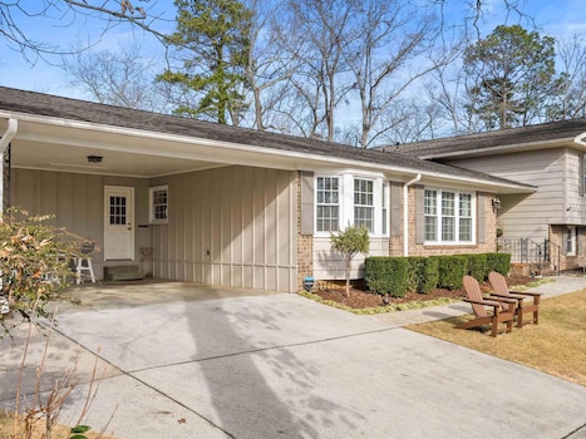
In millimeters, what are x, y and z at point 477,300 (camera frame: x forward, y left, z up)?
(8358, -2932, -1291)

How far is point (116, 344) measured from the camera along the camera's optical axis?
6435 mm

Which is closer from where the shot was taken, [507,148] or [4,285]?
[4,285]

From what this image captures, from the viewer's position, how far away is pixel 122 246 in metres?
13.8

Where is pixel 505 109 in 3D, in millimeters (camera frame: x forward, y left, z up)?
(33830, -13601, 7056)

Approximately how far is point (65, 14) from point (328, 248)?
794 cm

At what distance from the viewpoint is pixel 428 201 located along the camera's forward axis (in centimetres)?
1437

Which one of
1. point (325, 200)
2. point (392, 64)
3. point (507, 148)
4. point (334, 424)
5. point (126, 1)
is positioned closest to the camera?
point (126, 1)

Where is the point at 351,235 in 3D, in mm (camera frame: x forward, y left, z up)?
(10690, -1207, -325)

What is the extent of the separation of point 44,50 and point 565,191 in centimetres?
1693

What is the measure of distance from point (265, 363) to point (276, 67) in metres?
23.2

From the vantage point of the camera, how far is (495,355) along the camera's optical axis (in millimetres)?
7203

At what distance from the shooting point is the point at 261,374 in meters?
5.68

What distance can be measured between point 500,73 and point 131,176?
28.3 m

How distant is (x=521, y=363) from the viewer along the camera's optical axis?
6.94m

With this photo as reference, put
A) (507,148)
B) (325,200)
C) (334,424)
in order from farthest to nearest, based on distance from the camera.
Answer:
(507,148) → (325,200) → (334,424)

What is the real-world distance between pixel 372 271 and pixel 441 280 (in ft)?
7.84

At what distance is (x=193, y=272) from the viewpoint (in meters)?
13.0

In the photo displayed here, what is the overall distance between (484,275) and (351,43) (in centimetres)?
1900

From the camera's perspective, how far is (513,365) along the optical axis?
681cm

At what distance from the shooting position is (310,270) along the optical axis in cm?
1105
